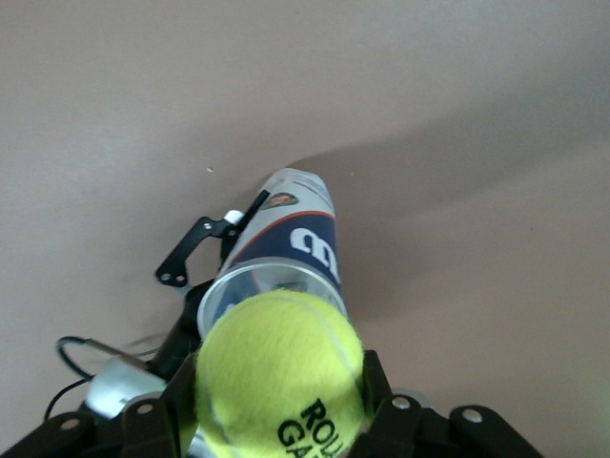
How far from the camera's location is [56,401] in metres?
0.49

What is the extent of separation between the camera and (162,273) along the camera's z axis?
10.95 inches

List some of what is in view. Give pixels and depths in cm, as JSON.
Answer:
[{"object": "ball", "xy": [281, 377], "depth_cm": 12.2}]

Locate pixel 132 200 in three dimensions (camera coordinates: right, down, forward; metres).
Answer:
(-0.192, -0.033, 0.403)

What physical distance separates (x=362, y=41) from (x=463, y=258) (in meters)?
0.24

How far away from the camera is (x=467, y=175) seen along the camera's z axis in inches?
14.25

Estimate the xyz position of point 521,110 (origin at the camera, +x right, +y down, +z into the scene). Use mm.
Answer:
(195, -110, 333)

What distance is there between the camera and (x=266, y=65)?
33.6cm

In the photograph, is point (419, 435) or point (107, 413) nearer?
point (419, 435)

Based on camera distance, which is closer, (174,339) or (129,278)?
(174,339)

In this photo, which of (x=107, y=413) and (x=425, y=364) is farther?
(x=425, y=364)

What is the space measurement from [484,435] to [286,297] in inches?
3.05

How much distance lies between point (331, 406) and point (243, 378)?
3.1 centimetres

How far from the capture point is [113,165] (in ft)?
1.27

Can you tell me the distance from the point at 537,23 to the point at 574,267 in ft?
0.82

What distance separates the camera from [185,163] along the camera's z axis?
0.38 metres

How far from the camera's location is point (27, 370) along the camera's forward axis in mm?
526

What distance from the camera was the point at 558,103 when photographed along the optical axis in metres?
0.33
